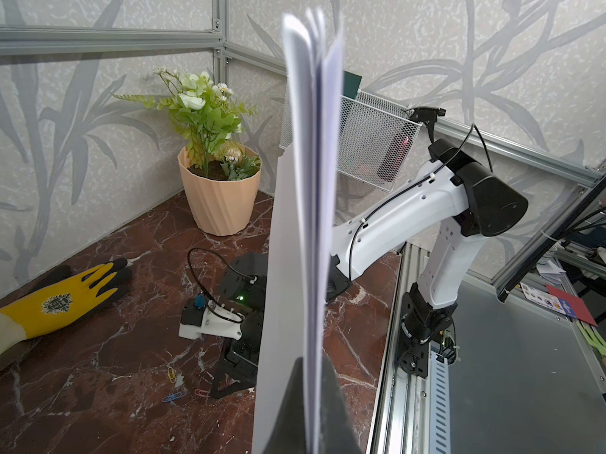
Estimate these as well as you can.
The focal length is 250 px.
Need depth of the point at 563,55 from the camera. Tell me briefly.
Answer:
I'd say 49.2 cm.
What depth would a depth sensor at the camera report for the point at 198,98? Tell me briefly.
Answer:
Depth: 56.0 cm.
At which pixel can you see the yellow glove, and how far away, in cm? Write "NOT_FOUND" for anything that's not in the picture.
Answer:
50,303, 48.4 cm
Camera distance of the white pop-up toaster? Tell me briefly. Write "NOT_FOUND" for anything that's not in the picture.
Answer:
NOT_FOUND
